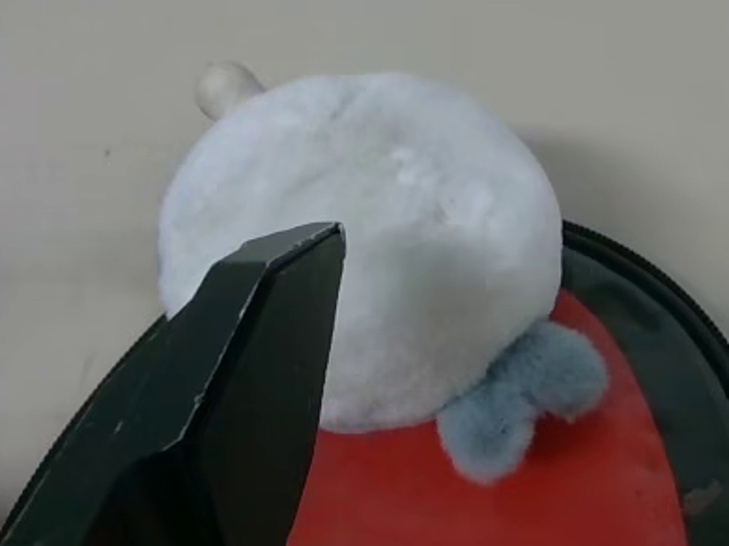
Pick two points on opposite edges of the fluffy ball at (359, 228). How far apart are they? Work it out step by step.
Physical size ~ 6.8 cm
Opposite edges: (357, 431), (361, 75)
Size in the image = sqrt((361 - 357)**2 + (431 - 75)**2) = 356 px
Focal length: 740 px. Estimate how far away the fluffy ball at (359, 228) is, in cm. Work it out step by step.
Distance from the camera = focal length * physical size / size in the image = 740 * 6.8 / 356 = 14.1 cm
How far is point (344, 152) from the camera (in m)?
0.14
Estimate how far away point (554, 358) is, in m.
0.14
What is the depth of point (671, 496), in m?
0.14
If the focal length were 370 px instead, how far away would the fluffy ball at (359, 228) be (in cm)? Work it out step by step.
Distance from the camera = focal length * physical size / size in the image = 370 * 6.8 / 356 = 7.1 cm
